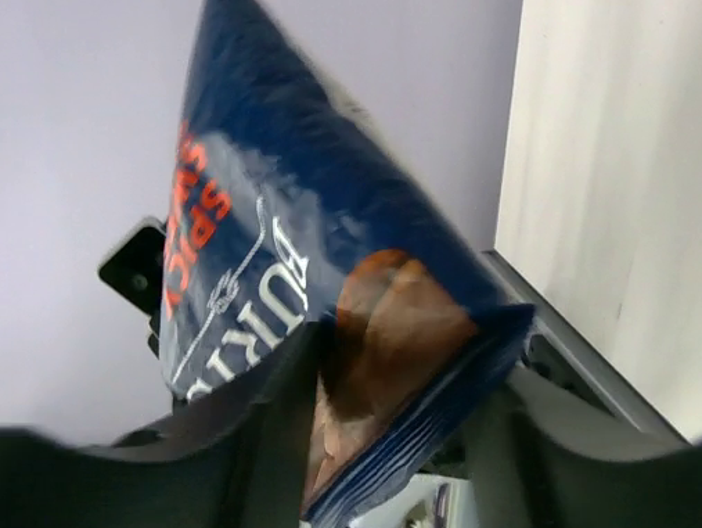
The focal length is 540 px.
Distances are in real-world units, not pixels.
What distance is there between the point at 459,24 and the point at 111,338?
581 millimetres

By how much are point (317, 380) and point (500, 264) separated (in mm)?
567

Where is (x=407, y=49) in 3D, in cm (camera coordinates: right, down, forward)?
(6.6, -24.6, 61.9)

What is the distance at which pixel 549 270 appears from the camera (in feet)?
1.655

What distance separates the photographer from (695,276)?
0.301 metres

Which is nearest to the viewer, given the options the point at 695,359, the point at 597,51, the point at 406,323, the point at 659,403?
the point at 406,323

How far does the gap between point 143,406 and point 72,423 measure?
98mm

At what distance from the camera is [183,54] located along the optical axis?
2.008 feet

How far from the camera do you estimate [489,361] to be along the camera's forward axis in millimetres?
98

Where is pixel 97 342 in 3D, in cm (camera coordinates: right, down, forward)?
(-32.7, 10.2, 72.5)

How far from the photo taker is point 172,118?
635 millimetres

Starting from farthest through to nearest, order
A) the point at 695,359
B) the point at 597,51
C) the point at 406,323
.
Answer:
the point at 597,51
the point at 695,359
the point at 406,323

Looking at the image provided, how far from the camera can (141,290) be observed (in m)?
0.313

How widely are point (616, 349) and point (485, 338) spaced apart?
1.114 ft

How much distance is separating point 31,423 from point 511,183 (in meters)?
0.702

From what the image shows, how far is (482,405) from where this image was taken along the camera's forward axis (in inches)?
3.45

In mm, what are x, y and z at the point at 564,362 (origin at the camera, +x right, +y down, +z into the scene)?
(182, 84, 450)

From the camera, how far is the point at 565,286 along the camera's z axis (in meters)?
0.470

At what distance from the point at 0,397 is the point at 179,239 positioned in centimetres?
72.6

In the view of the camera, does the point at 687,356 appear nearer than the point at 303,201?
No

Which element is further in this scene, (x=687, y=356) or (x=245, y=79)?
(x=687, y=356)

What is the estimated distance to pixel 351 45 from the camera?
0.614m
